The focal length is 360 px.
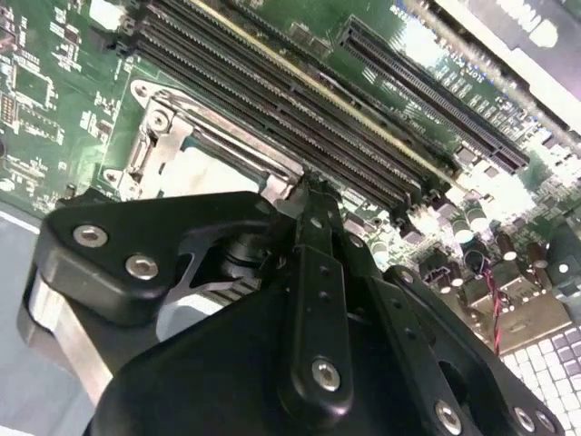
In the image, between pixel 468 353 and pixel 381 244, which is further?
pixel 381 244

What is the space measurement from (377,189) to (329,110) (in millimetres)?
44

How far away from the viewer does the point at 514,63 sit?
6.6 cm

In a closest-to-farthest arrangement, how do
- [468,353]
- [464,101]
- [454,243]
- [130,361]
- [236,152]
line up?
[130,361]
[468,353]
[464,101]
[236,152]
[454,243]

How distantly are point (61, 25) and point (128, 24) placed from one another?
40mm

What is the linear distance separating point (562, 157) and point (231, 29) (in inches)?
5.63

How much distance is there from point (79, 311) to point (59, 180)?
0.159m

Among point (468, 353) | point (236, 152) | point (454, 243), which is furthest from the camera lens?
point (454, 243)

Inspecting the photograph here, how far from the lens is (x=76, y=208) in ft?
0.245

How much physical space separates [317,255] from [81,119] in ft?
0.461

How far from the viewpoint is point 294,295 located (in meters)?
0.080

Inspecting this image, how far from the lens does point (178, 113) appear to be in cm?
15.6

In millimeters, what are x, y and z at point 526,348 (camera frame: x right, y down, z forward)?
(114, 63, 171)

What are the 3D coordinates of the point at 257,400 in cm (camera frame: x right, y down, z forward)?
(-0.5, 3.1, 6.0)

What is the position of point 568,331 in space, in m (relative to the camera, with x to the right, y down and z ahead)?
(0.125, 0.052, 0.159)

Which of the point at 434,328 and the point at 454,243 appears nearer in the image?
the point at 434,328

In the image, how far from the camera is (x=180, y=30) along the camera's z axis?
0.441 feet

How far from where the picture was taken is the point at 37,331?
2.99 inches

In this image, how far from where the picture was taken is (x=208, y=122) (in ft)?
0.519

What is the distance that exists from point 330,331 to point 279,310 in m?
0.014

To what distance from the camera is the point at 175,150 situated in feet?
0.538

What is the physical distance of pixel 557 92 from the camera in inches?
2.67

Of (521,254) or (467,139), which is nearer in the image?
(467,139)
